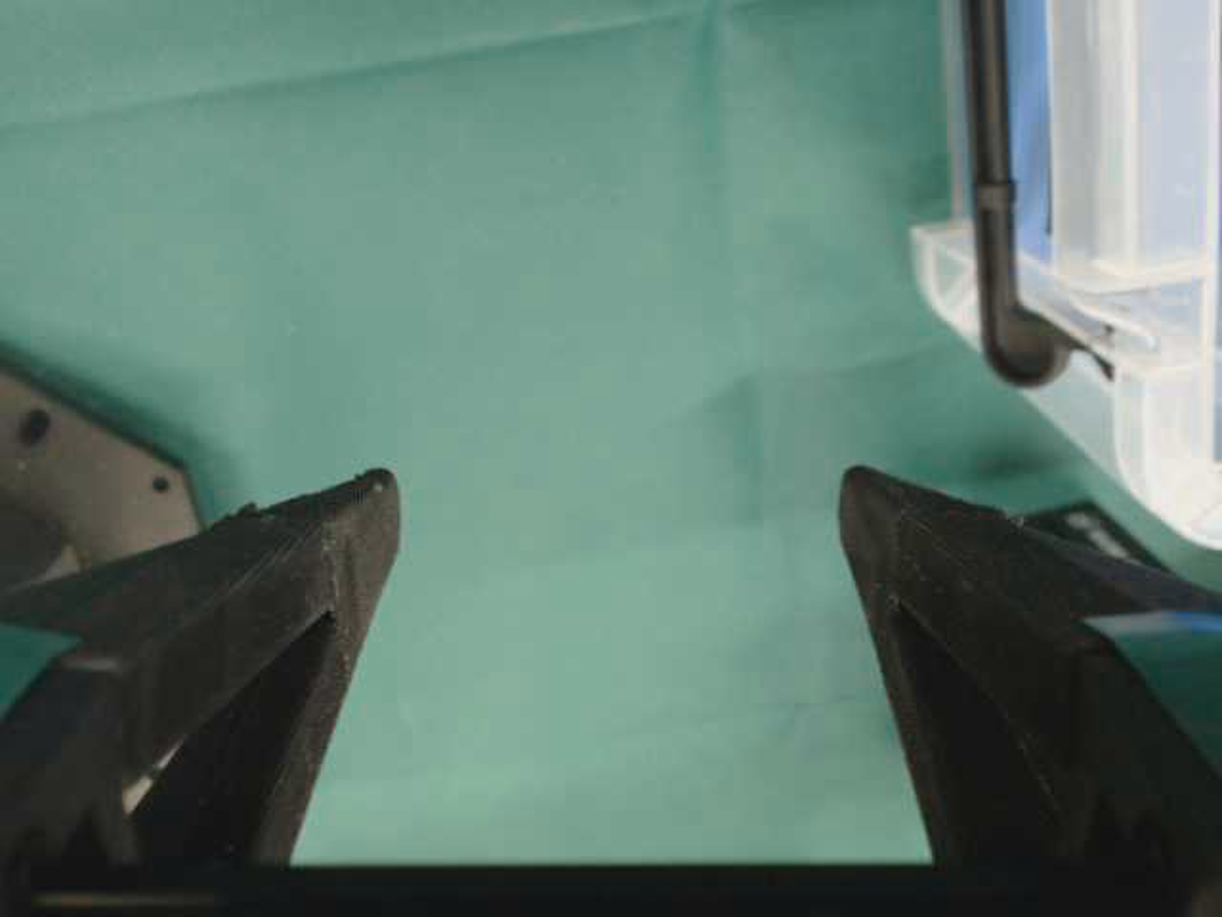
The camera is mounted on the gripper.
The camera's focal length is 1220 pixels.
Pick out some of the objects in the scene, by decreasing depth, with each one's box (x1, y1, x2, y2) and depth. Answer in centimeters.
- black plastic object: [962, 0, 1073, 386], 28.4 cm
- clear plastic box: [913, 0, 1222, 548], 22.4 cm

